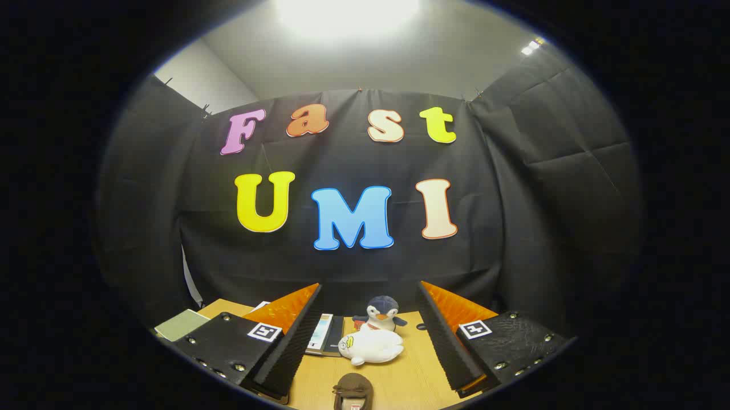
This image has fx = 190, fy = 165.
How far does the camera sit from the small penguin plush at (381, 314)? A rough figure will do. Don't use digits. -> Nineteen inches
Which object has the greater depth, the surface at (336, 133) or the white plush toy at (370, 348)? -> The surface at (336, 133)
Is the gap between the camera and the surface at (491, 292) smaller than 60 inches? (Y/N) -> Y
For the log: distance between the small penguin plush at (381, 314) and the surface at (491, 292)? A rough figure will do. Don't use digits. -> Twenty-three inches
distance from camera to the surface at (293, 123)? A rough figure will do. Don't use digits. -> Thirty-three inches
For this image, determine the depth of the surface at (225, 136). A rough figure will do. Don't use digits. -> Thirty-one inches
